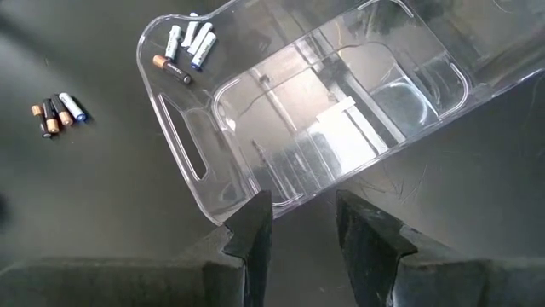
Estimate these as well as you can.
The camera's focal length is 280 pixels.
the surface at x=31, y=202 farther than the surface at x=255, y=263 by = 0.244 m
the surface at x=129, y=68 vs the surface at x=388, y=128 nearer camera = The surface at x=388, y=128
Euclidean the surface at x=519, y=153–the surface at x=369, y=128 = 0.125 m
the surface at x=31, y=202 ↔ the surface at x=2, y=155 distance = 0.077 m
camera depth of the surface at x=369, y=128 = 0.260 m
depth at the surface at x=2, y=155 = 0.334 m
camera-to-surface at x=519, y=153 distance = 0.234 m
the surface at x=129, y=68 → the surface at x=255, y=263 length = 0.333 m
